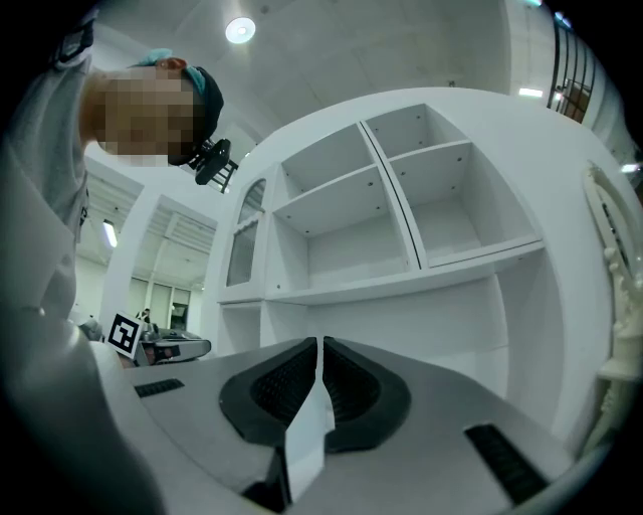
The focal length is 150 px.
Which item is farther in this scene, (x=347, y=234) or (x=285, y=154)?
(x=285, y=154)

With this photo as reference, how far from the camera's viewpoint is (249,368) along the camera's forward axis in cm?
6.1

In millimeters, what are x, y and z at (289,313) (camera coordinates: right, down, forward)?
(-109, 178, 502)

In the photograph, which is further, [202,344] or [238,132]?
[238,132]

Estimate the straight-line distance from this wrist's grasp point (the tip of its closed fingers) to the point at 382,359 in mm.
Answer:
53

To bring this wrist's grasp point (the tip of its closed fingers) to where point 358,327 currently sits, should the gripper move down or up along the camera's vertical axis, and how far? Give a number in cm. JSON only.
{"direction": "down", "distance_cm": 18.1}

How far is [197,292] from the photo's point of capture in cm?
473.9

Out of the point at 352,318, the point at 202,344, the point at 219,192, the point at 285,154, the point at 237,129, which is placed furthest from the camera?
the point at 237,129

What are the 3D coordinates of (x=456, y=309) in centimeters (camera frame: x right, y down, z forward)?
(41.8, 14.7, 36.6)

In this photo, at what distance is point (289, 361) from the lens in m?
0.07

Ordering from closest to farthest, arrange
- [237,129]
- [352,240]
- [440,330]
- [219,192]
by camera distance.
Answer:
1. [440,330]
2. [352,240]
3. [219,192]
4. [237,129]

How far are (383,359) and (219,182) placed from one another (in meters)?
2.75

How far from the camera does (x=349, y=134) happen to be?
0.52 metres

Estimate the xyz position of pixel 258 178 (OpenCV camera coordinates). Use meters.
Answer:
(-0.319, -0.422, 0.682)

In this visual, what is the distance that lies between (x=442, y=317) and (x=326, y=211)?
53.5cm

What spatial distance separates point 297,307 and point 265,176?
61.2 cm

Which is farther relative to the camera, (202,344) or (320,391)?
(320,391)

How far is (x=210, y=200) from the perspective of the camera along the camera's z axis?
157.4 centimetres

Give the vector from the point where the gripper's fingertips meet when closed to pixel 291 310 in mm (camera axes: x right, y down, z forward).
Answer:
(-98, 118, 409)

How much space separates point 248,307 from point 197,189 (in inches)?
74.65

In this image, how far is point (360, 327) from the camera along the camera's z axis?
19.92 inches

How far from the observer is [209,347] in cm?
23.7

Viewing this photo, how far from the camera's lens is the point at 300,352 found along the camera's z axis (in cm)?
8.7

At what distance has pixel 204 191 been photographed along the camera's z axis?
150.9cm

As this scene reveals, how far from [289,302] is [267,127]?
13.942 feet

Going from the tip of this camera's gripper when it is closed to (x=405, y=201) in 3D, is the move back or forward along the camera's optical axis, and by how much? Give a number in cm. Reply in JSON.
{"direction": "forward", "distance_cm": 19.1}

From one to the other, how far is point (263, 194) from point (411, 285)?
0.63m
